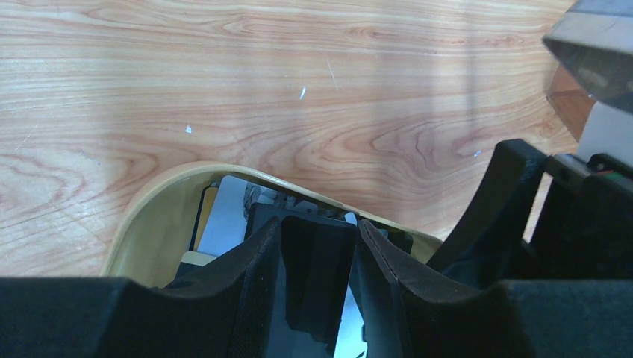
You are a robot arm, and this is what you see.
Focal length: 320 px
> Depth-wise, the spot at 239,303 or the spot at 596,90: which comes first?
spot at 239,303
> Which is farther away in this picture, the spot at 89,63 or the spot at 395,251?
spot at 89,63
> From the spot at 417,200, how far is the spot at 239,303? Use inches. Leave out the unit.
7.6
